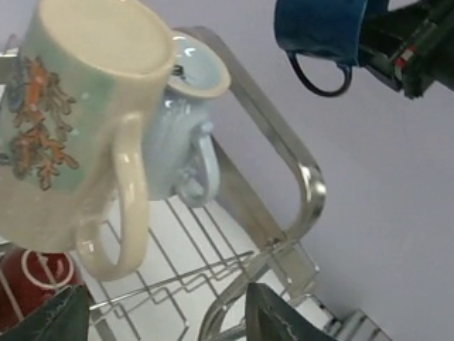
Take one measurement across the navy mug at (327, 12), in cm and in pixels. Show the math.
True size ≈ 8.0 cm
Opposite edges: (277, 4), (363, 19)
Apparent size = √((363 - 277)² + (19 - 4)²) = 87 px
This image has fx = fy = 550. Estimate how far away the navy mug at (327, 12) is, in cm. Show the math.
Distance from the camera = focal length · true size / apparent size = 550 · 8.0 / 87 = 50.6 cm
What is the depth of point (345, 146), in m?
0.82
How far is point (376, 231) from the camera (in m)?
0.85
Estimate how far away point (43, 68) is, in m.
0.26
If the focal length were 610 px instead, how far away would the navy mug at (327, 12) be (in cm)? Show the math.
Distance from the camera = focal length · true size / apparent size = 610 · 8.0 / 87 = 56.1 cm
